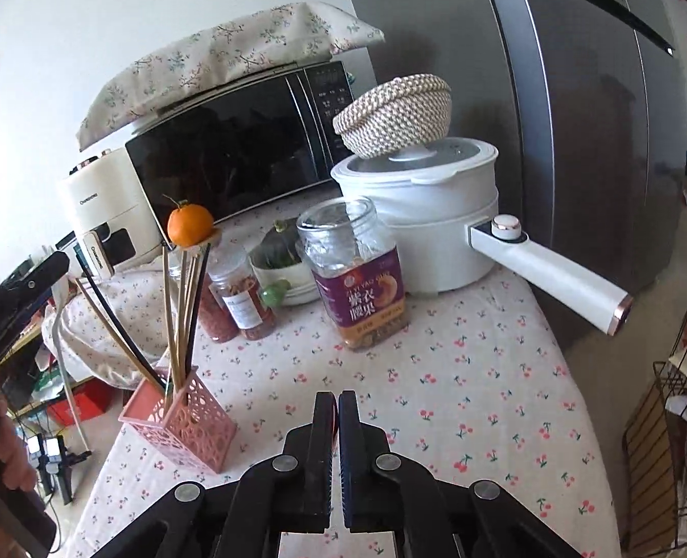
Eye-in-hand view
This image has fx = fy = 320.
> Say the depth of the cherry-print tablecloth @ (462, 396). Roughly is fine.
Roughly 286 mm.
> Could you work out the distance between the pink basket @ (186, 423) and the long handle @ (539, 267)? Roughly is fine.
Roughly 374 mm.
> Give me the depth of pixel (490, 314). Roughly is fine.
Roughly 368 mm.
